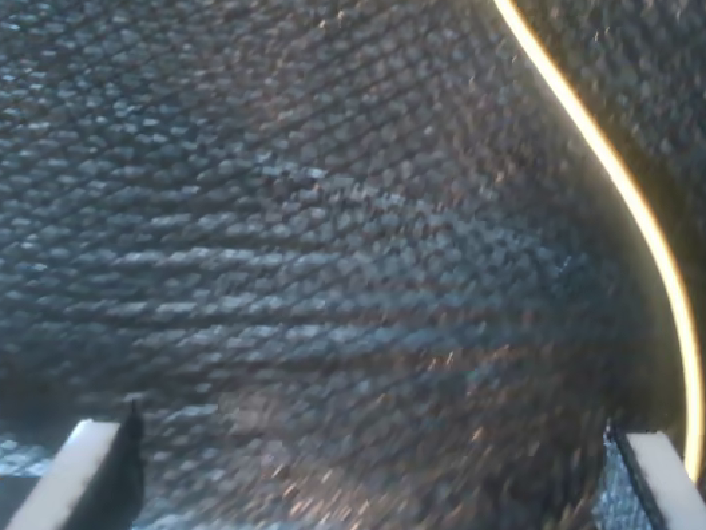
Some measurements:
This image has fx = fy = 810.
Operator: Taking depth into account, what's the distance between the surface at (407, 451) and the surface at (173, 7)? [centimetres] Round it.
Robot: It comes to 23 cm.
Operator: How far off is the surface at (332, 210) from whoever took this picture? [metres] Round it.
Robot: The surface at (332, 210) sits about 0.37 m away.
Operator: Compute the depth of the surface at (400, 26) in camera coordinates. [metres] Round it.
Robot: About 0.36 m.
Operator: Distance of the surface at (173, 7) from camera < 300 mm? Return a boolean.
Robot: false
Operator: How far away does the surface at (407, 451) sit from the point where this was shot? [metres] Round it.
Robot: Roughly 0.38 m.
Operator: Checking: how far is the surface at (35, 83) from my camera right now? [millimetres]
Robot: 366 mm, roughly.
